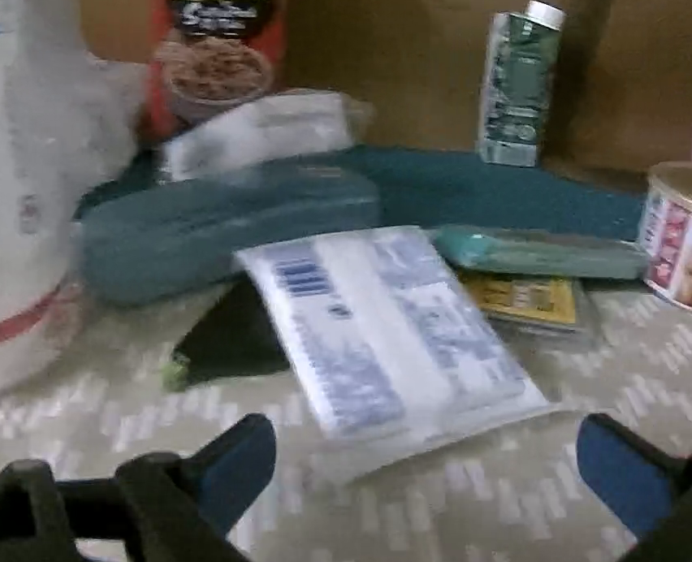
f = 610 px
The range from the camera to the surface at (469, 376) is 0.18 m.
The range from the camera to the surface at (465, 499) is 0.16 m.
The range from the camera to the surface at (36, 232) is 0.19 m.
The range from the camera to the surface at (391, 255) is 0.22 m.
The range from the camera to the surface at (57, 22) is 0.18 m.
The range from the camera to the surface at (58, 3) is 0.18 m.
